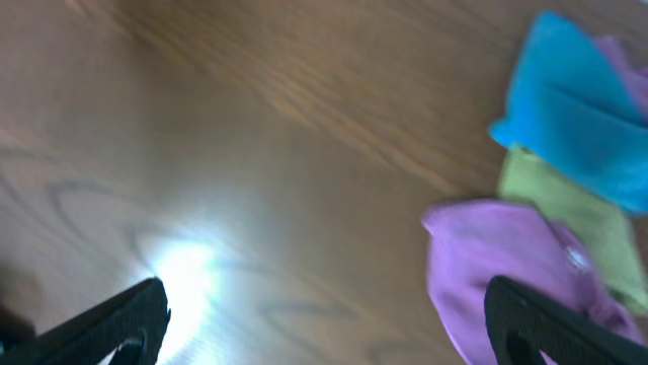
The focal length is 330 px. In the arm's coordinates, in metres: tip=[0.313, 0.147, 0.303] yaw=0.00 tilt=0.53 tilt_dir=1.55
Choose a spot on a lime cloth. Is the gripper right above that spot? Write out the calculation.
Lime cloth: pixel (534, 186)
Going straight down, the gripper lands at: (318, 235)
Gap right in the picture ≈ 0.254 m
Gap up in the picture ≈ 0.061 m
Picture right, in the arm's axes = (cos(yaw), sin(yaw)) = (cos(0.00), sin(0.00)) = (1.000, 0.000)
Picture up, in the arm's axes = (-sin(yaw), cos(yaw)) = (0.000, 1.000)
Move = gap right * picture right + gap up * picture up = 0.254 * (1.000, 0.000) + 0.061 * (0.000, 1.000) = (0.254, 0.061) m
New position = tip + move = (0.313, 0.147) + (0.254, 0.061) = (0.567, 0.208) m
Distance to move = sqrt(0.254^2 + 0.061^2) = 0.261 m
Lined up (within 0.02 m)? 0.261 >= 0.02, so no
